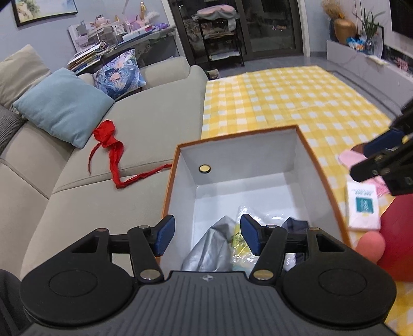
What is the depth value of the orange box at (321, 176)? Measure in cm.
About 21.9 centimetres from the camera.

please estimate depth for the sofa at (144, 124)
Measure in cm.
Estimated at 65.5 centimetres.

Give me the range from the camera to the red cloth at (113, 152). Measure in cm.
53.6 centimetres or so.

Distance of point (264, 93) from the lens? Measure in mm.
Point (264, 93) sits about 627 millimetres away.

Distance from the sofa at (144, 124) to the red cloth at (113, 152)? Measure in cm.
Just about 17.5 centimetres.

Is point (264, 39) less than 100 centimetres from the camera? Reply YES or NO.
NO

